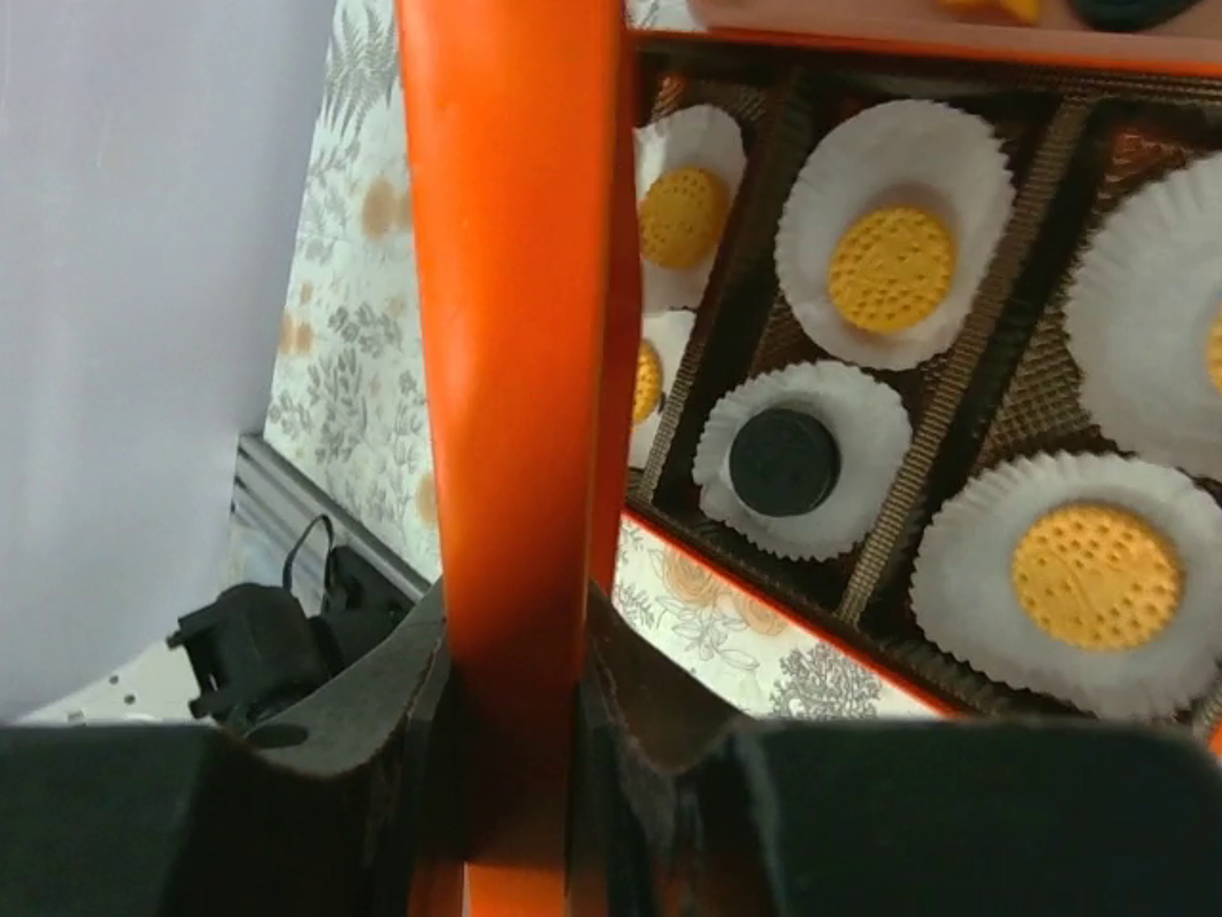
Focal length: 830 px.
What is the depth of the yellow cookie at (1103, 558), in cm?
27.7
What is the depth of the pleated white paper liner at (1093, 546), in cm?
27.4
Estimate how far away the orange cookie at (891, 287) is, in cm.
32.8
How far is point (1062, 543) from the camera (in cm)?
27.7
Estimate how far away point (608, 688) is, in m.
0.086
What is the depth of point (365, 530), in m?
0.629
